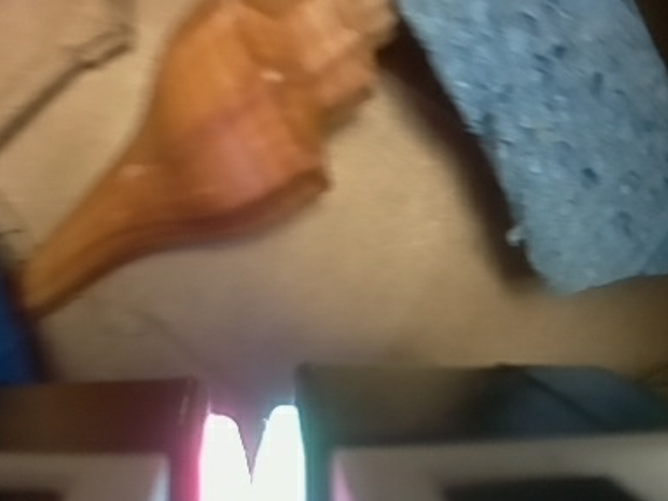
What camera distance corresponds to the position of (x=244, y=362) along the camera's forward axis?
10.7 cm

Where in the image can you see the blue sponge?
[550, 49]

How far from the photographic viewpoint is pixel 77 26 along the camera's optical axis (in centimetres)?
9.6

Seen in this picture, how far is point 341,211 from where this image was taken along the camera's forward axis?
10.8 centimetres

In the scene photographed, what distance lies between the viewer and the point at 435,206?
0.11 m

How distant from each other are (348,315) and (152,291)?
0.121 ft

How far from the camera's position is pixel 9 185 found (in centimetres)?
9.8

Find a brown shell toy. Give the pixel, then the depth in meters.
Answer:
(220, 136), 0.080 meters

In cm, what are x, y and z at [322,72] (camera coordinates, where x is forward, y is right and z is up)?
(8.6, -0.1, 2.7)

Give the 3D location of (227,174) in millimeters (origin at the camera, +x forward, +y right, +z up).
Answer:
(83, -15, 11)

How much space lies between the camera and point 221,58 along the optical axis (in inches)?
3.06

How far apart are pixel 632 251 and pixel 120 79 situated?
0.09 m

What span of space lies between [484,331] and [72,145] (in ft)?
0.28

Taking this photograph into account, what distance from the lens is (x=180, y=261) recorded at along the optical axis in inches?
4.09

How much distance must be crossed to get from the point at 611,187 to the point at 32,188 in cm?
9.8

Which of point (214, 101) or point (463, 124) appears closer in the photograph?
point (214, 101)

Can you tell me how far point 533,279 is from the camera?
11.5 cm

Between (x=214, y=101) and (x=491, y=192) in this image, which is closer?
(x=214, y=101)
